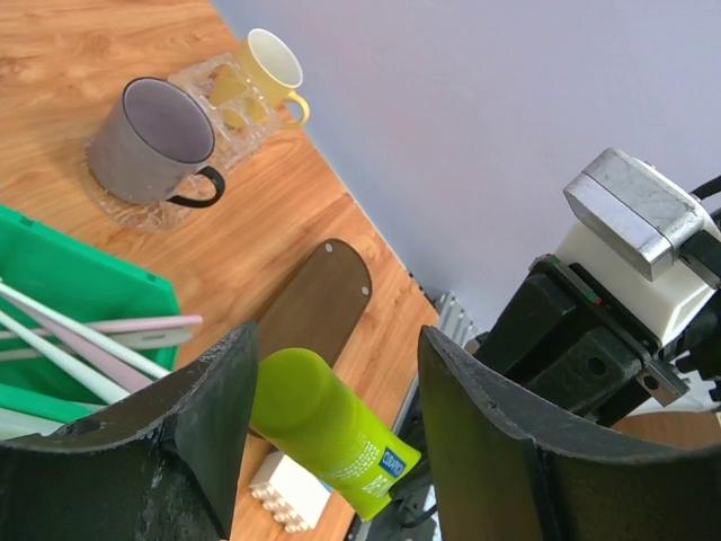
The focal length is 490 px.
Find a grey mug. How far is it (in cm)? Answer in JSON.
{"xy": [152, 143], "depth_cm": 41.7}
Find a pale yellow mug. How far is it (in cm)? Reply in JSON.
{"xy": [265, 59], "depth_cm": 59.6}
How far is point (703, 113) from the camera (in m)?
0.610
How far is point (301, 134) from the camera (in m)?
0.742
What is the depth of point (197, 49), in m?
0.647
